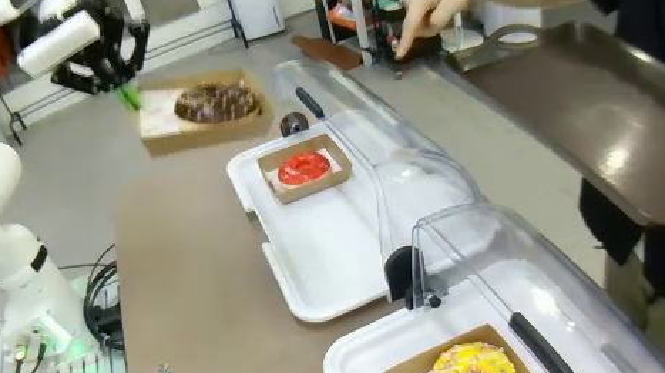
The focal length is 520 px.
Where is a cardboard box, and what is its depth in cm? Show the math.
Pixel: (165, 133)
Opposite edges: (137, 119), (266, 94)
Size in the image = sqrt((266 - 137)**2 + (119 - 94)**2) = 131 px
Real size ~ 14.1 cm
Distance from the camera = focal length * real size / size in the image = 520 * 14.1 / 131 = 56.0 cm
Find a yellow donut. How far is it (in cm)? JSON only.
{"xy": [484, 360], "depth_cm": 53.0}
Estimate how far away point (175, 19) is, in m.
3.771
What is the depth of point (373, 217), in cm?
79.3
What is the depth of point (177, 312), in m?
0.754
